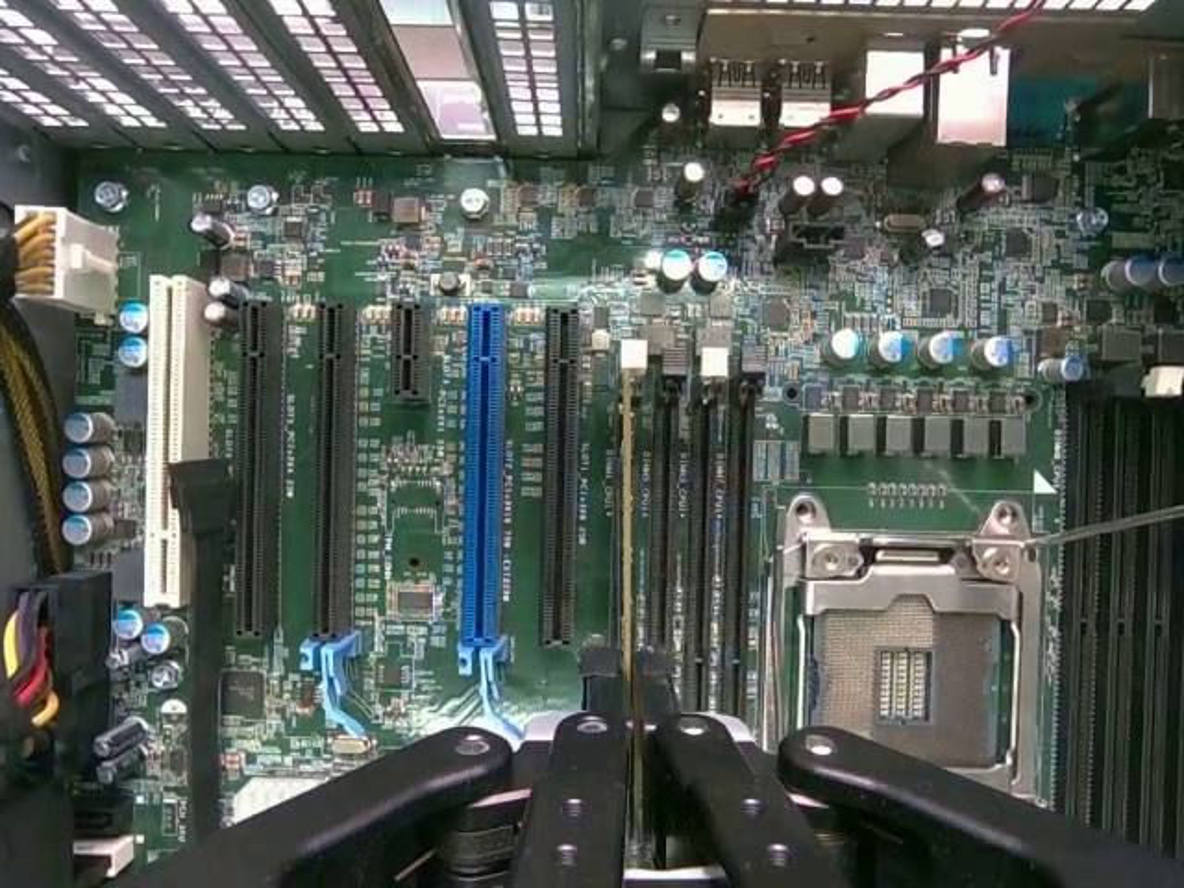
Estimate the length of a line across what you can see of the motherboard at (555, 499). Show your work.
True span ≈ 26.5 cm
Opposite edges: (105, 507), (1063, 490)
Span in pixels = √((1063 − 105)² + (507 − 490)²) = 958 px
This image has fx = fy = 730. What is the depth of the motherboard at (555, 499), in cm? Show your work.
Depth = focal length × true span / span in pixels = 730 × 26.5 / 958 = 20.2 cm
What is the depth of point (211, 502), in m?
0.182
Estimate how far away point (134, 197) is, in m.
0.199
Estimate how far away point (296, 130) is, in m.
0.187
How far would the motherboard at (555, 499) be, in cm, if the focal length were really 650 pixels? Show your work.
Depth = focal length × true span / span in pixels = 650 × 26.5 / 958 = 18.0 cm
